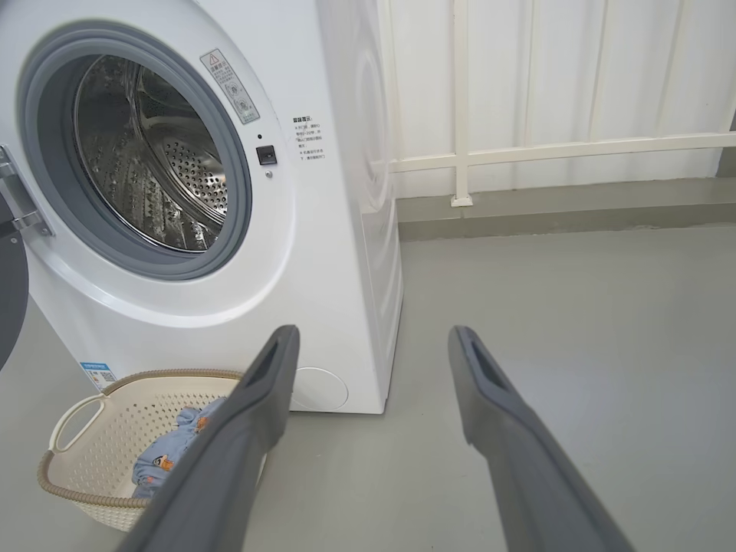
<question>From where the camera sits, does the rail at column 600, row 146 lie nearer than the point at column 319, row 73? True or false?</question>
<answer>False.</answer>
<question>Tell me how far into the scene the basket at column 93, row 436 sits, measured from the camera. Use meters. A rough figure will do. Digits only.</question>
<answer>0.56</answer>
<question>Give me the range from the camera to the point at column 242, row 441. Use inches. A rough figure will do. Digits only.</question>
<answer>3</answer>
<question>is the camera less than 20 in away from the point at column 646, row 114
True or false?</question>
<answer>False.</answer>
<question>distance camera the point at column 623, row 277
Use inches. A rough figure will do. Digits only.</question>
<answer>35</answer>
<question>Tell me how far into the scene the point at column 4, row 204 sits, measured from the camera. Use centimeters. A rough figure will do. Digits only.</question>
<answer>49</answer>
